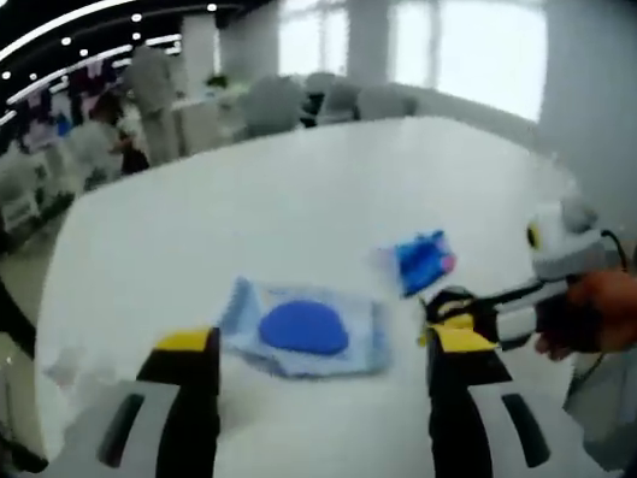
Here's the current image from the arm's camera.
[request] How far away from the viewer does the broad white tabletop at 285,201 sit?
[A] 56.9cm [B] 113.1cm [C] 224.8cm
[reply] [A]
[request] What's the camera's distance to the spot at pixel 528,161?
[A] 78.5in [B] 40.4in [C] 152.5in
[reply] [B]
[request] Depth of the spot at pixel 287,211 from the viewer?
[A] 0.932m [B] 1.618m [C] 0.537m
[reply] [C]
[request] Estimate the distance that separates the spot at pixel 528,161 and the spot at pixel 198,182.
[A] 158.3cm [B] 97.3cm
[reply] [A]
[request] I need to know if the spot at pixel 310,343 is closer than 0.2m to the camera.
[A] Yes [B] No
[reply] [B]
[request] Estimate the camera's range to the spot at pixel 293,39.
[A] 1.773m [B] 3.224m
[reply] [B]
